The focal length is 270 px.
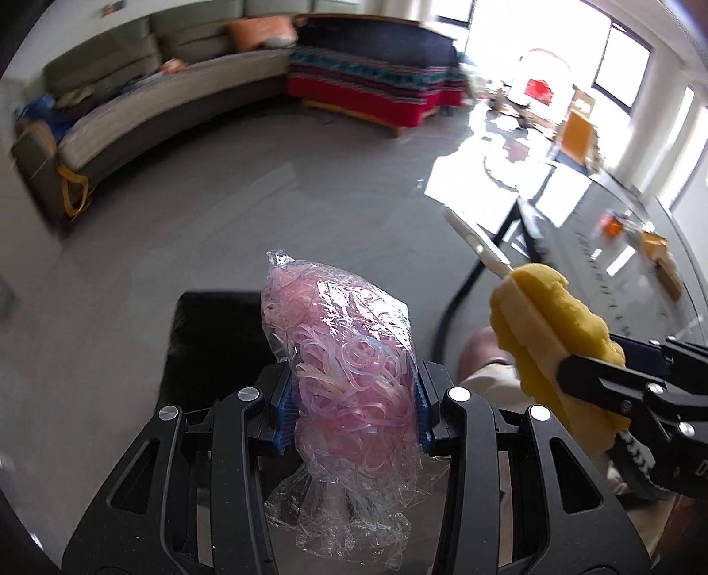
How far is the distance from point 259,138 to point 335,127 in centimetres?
41.0

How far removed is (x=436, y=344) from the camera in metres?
0.628

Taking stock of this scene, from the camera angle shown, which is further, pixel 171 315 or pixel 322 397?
pixel 171 315

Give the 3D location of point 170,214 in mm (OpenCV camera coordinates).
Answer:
(-670, -248, 801)

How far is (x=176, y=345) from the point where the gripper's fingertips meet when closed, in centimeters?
36.0

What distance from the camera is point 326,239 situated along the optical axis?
80.0 cm

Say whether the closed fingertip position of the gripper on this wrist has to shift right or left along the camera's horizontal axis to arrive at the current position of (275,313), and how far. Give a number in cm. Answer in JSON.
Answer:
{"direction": "left", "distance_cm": 3.2}

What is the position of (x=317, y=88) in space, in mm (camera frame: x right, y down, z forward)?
(-214, -1103, 1249)

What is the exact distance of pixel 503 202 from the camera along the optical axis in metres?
1.080

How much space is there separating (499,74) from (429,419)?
11.438 ft

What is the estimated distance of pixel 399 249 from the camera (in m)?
0.807

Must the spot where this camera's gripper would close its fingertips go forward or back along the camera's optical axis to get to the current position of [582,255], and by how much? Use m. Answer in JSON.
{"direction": "forward", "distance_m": 0.143}

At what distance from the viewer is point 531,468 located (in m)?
0.045

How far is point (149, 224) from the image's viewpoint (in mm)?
766

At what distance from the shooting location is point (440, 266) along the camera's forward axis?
787mm

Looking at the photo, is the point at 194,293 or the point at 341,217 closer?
the point at 194,293

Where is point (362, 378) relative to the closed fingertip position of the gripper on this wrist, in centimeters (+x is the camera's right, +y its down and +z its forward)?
(0.3, -0.3, -4.4)

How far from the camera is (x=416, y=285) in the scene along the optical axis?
73.4cm

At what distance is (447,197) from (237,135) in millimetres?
1094

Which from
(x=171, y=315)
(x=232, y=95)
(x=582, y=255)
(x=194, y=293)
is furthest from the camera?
(x=232, y=95)

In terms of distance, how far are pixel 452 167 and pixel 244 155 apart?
989mm

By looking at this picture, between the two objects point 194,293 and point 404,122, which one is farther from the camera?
point 404,122

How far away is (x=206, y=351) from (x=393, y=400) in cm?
41.4

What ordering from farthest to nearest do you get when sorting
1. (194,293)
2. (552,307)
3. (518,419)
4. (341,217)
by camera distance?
(341,217), (194,293), (552,307), (518,419)

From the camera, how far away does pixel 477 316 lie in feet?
2.256

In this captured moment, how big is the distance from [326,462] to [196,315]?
391 millimetres

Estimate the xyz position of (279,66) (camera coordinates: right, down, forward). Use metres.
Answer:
(-0.428, -1.225, 1.131)
